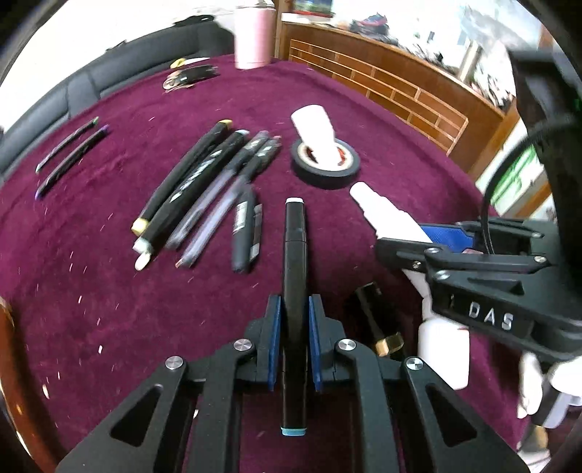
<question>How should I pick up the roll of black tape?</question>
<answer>Grip it gently by its outer edge so you don't crush it.</answer>
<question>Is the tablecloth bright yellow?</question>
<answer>No, it's dark purple.</answer>
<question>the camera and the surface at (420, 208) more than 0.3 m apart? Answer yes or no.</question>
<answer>No</answer>
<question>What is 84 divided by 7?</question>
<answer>84 divided by 7 is 12.</answer>
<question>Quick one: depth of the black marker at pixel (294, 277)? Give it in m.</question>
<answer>0.123 m, roughly.</answer>
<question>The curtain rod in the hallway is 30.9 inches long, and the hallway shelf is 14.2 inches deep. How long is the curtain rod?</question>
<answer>The curtain rod is 30.9 inches long.</answer>
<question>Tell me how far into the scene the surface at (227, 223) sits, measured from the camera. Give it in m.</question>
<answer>Estimated at 0.155 m.</answer>
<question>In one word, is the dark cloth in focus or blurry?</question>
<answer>Focus</answer>
